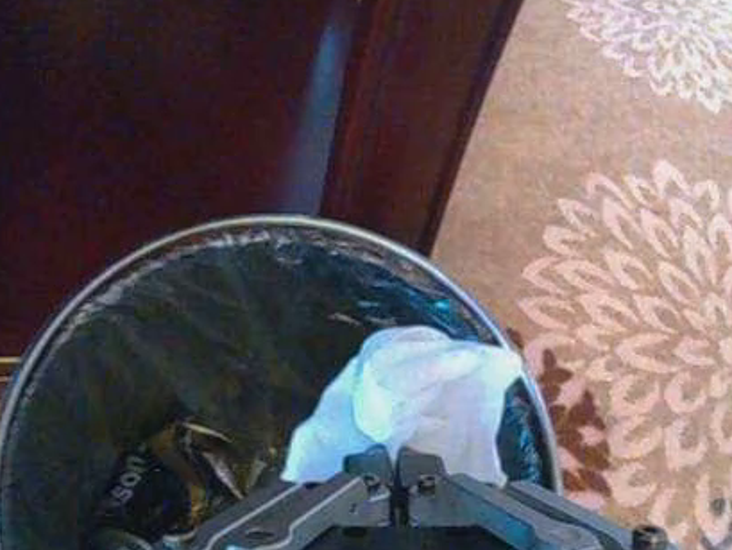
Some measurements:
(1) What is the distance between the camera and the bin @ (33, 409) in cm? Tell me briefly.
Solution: Maybe 26.5 cm.
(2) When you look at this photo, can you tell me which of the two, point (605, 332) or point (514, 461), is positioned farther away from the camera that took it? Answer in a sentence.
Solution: It's point (605, 332).
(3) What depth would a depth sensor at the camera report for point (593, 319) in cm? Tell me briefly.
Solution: Looks like 66.2 cm.
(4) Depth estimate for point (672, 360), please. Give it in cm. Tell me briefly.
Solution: Estimated at 66.0 cm.
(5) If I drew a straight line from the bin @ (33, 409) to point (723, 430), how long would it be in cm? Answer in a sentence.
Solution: It's about 59.5 cm.
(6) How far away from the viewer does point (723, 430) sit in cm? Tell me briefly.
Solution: Estimated at 63.6 cm.
